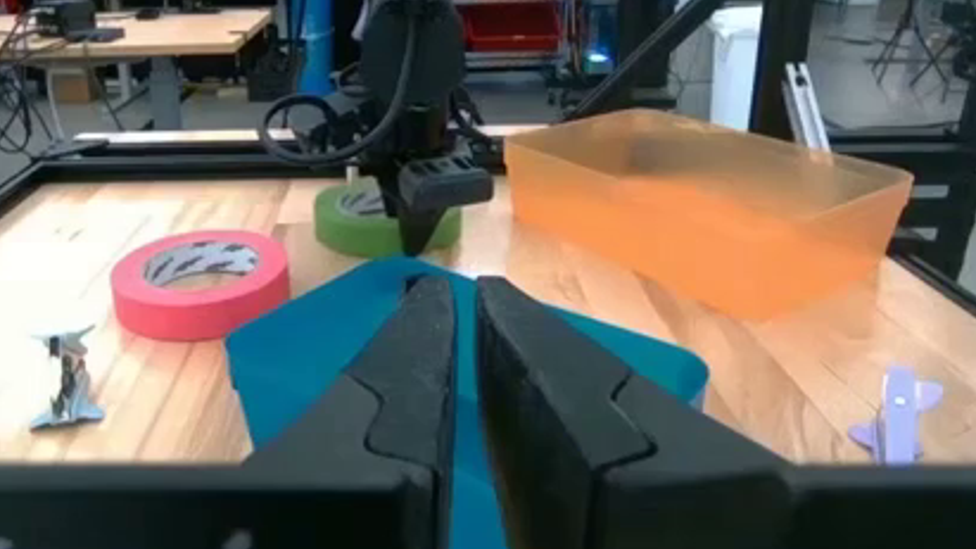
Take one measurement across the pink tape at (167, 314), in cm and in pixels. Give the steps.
True span ≈ 10.8 cm
Edge pixels: (115, 296), (287, 275)
Span in pixels = √((287 − 115)² + (296 − 275)²) = 173 px
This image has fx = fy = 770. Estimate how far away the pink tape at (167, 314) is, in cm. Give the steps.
Distance from the camera = focal length × true span / span in pixels = 770 × 10.8 / 173 = 48.1 cm
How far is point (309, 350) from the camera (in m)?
0.379
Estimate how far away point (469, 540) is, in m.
0.270
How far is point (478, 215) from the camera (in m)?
0.664
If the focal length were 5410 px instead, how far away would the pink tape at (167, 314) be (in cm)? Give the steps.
Distance from the camera = focal length × true span / span in pixels = 5410 × 10.8 / 173 = 337.7 cm
